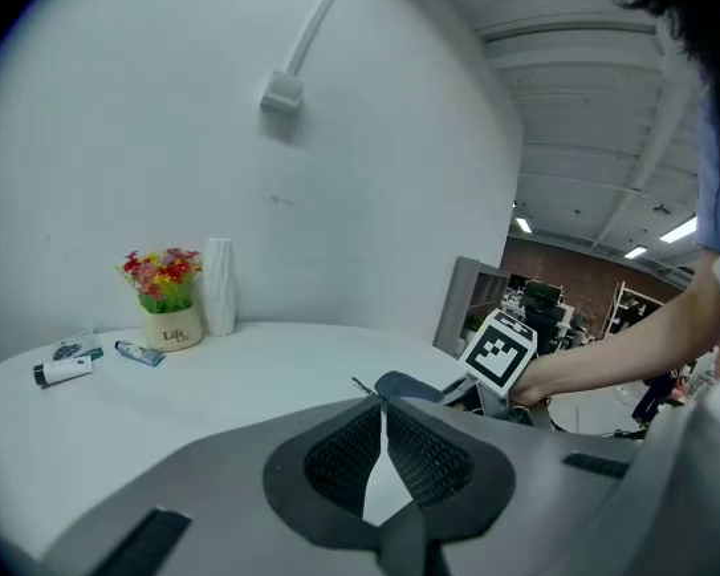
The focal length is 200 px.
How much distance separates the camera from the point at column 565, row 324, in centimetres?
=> 225.2cm.
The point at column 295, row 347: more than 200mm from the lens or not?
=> Yes.
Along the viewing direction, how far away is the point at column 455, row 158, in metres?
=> 0.817m.
